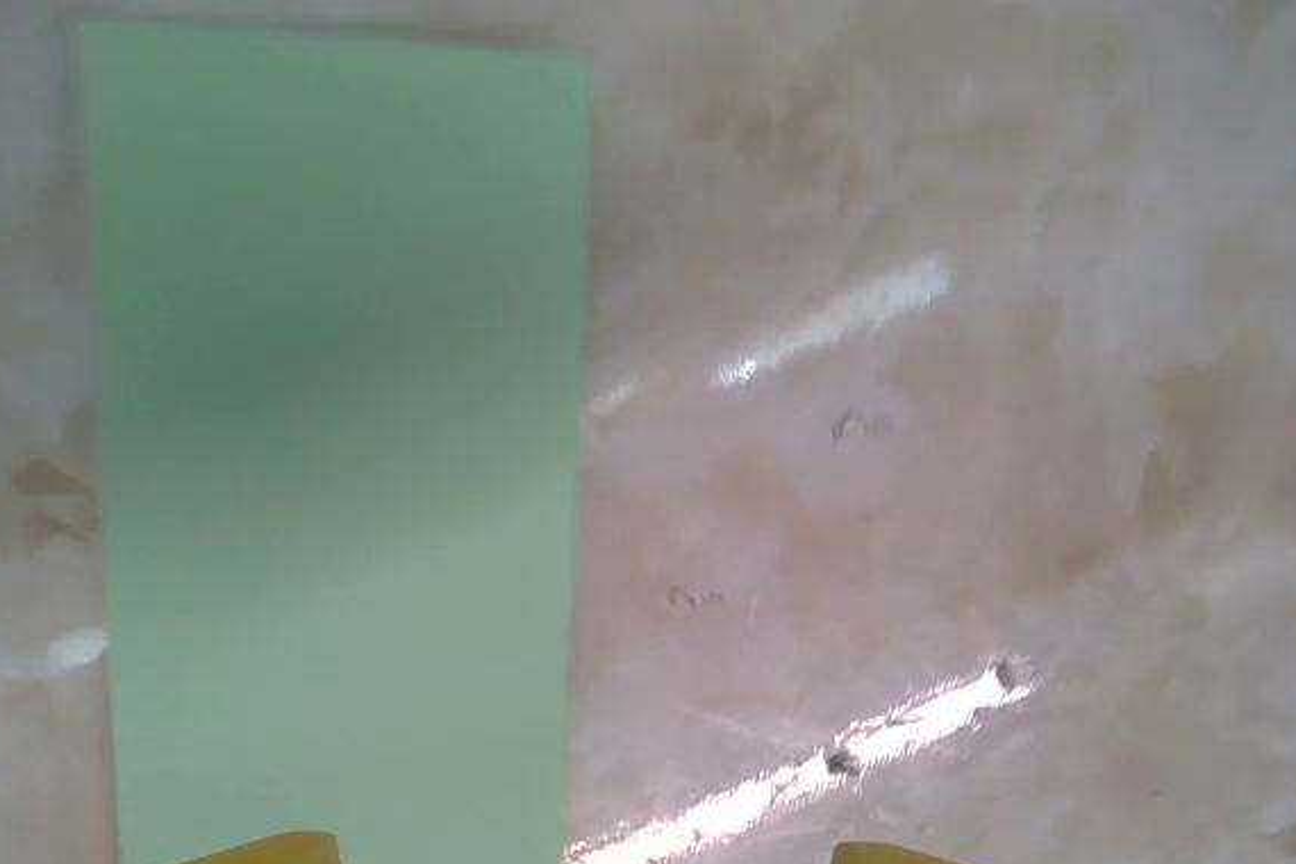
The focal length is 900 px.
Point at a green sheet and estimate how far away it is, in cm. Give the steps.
Position in the image: (337, 226)
Endpoints: (103, 492), (574, 492)
Span in pixels = 574 - 103 = 471 px
True span ≈ 10.1 cm
Distance from the camera = focal length · true span / span in pixels = 900 · 10.1 / 471 = 19.3 cm
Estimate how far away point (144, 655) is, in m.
0.197
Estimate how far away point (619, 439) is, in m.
0.198
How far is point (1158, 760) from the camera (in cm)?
22.0
